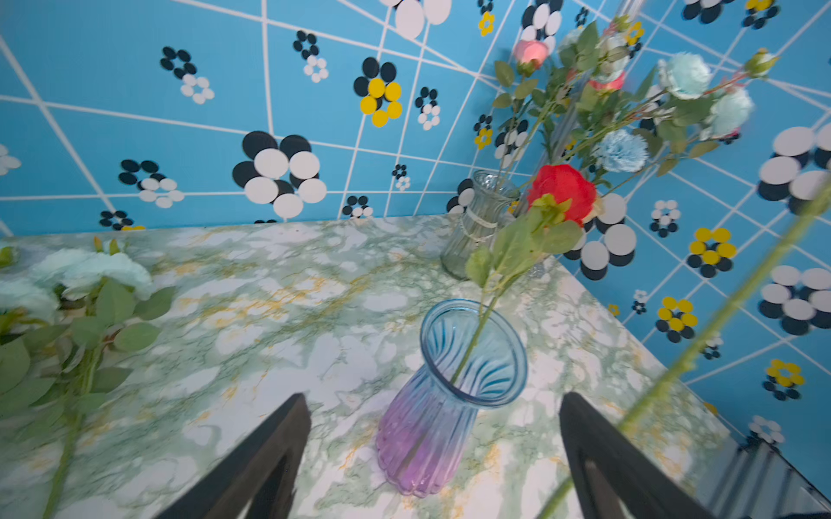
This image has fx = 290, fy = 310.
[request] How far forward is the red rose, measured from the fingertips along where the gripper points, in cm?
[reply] 25.9 cm
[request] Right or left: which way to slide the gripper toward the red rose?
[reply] right
